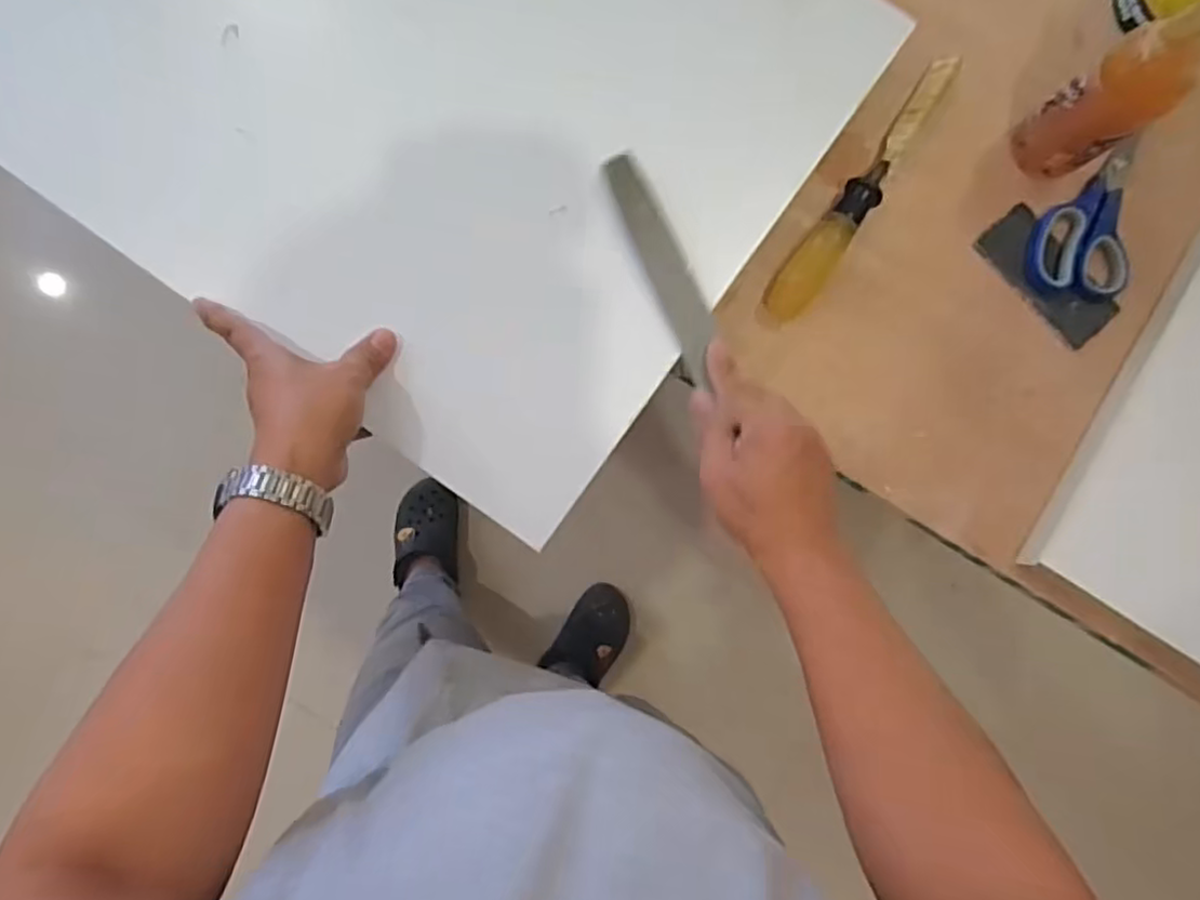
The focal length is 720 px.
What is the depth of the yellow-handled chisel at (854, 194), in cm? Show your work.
Endpoints: (959, 63), (766, 322)
Actual size ≈ 24.0 cm
Size in pixels = sqrt((959 - 766)^2 + (322 - 63)^2) = 323 px
Depth = focal length * actual size / size in pixels = 720 * 24.0 / 323 = 53.5 cm
